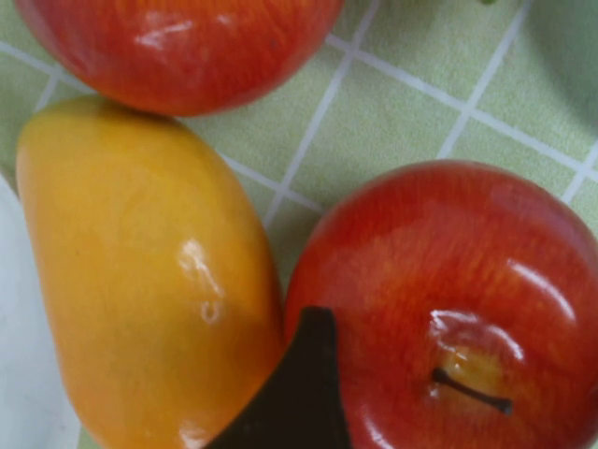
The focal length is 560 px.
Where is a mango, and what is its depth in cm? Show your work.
Location: (141, 280)
Opposite edges: (43, 295), (267, 243)
Size in pixels = √((267 - 43)² + (295 - 243)²) = 230 px
Physical size ≈ 5.8 cm
Distance from the camera = focal length × physical size / size in pixels = 560 × 5.8 / 230 = 14.1 cm
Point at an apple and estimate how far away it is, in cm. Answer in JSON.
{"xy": [448, 280], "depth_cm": 11.1}
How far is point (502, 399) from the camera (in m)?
0.11
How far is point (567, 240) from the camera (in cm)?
11.3
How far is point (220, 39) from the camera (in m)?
0.11
